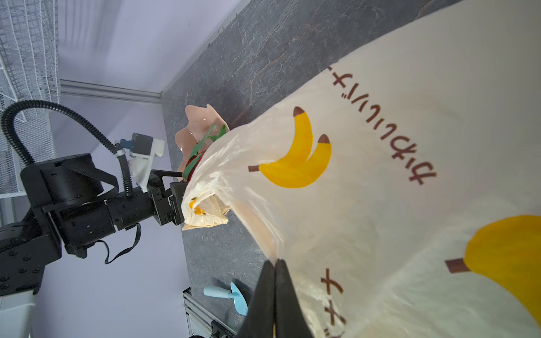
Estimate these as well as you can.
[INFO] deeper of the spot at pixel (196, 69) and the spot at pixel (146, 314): the spot at pixel (146, 314)
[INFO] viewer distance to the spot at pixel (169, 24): 43 centimetres
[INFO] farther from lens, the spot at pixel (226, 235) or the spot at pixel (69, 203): the spot at pixel (226, 235)
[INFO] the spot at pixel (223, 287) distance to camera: 54 centimetres
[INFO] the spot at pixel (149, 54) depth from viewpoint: 52 centimetres
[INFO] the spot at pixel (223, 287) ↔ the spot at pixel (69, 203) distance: 42 centimetres
